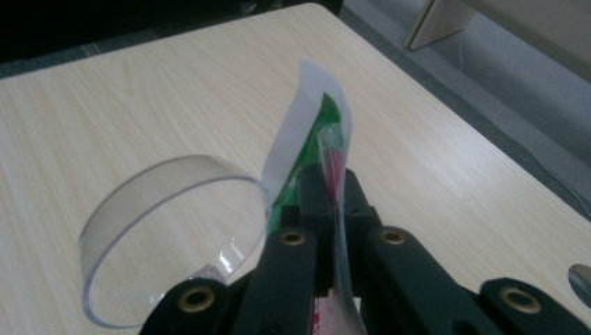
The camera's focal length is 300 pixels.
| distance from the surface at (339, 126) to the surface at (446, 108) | 392 mm |
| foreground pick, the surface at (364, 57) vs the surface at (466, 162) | the surface at (466, 162) |
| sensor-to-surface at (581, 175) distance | 1236 mm |
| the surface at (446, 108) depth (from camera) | 431 mm |
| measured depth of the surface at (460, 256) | 306 mm |
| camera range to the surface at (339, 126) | 102 mm |
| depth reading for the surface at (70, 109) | 326 mm |
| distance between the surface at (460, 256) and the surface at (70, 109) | 439 mm |
